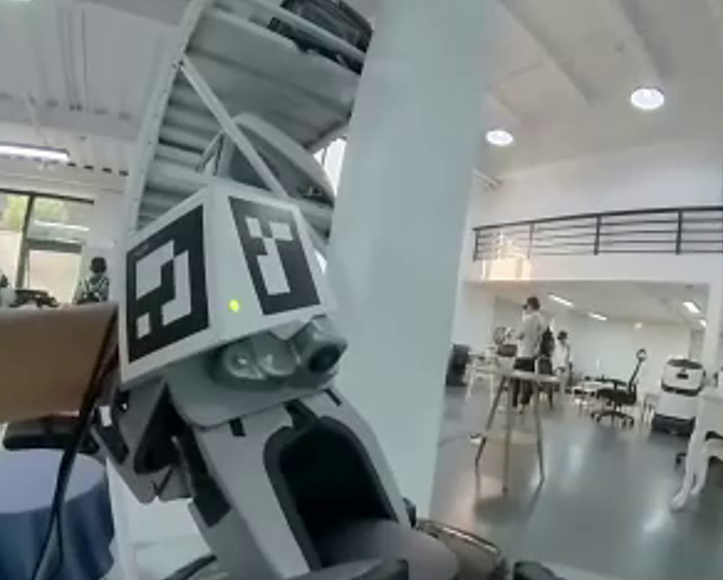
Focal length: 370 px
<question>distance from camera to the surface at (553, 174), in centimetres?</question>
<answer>About 642.4 centimetres.</answer>
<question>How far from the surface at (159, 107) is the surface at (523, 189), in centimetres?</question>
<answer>About 716.0 centimetres.</answer>
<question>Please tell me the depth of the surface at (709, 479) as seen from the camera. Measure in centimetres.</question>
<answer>About 189.3 centimetres.</answer>
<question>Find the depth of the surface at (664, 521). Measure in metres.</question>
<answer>About 1.410 metres.</answer>
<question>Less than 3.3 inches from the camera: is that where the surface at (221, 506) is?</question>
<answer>No.</answer>
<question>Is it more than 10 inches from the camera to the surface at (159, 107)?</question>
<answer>Yes.</answer>
